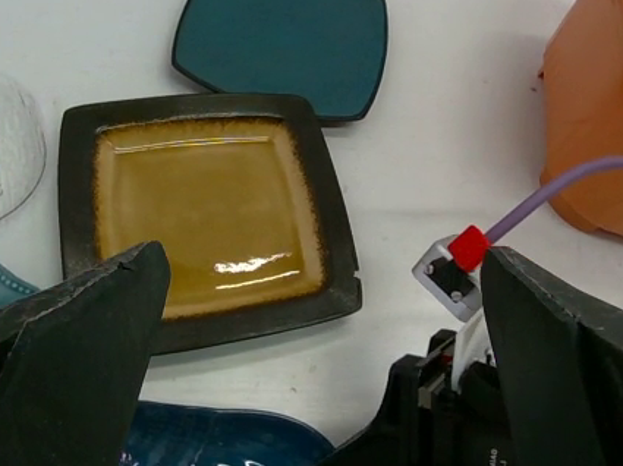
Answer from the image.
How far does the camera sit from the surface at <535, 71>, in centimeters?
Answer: 59.1 centimeters.
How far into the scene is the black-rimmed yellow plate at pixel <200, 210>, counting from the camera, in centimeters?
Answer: 43.6 centimeters.
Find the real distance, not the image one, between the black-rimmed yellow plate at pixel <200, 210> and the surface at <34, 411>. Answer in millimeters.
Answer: 349 millimeters.
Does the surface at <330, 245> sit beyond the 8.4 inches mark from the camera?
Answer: Yes.
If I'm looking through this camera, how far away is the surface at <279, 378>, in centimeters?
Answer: 40.0 centimeters.
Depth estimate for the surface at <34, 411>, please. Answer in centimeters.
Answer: 9.2 centimeters.
